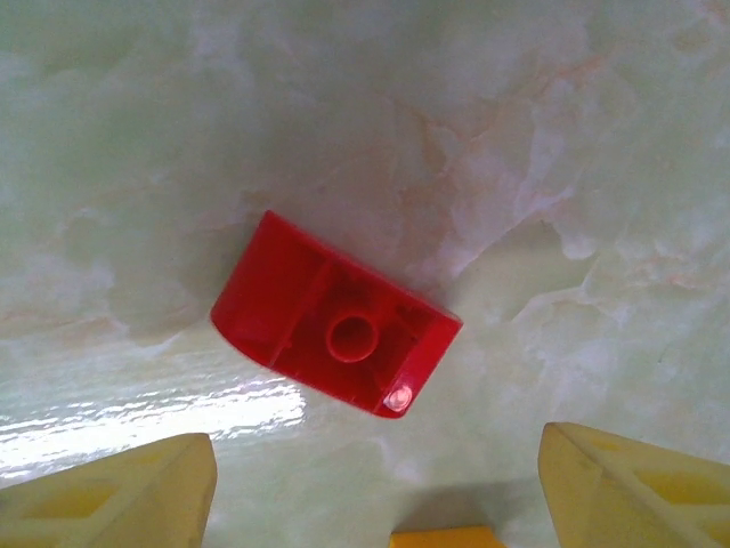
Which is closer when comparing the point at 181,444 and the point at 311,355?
the point at 181,444

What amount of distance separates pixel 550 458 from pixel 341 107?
9.5 centimetres

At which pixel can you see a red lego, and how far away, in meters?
(337, 331), 0.112 meters

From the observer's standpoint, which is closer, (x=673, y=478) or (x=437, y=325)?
(x=673, y=478)

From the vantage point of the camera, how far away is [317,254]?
0.105 metres

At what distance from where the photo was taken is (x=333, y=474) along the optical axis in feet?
0.475

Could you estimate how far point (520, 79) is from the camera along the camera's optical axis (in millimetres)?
124

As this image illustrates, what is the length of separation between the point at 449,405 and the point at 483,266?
1.89 inches

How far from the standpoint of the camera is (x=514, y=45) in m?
0.121

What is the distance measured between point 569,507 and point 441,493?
8.5 cm

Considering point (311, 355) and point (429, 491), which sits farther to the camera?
point (429, 491)

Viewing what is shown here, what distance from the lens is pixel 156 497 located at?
2.80 inches

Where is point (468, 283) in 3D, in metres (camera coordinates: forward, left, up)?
(0.138, -0.031, -0.003)

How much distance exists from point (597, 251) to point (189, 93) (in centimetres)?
13.0

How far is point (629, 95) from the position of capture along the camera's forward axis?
0.133m

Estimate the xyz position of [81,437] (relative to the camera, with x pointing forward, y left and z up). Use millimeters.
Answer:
(124, 81, -46)

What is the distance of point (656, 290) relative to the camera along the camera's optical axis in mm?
155

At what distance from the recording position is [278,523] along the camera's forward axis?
0.477ft
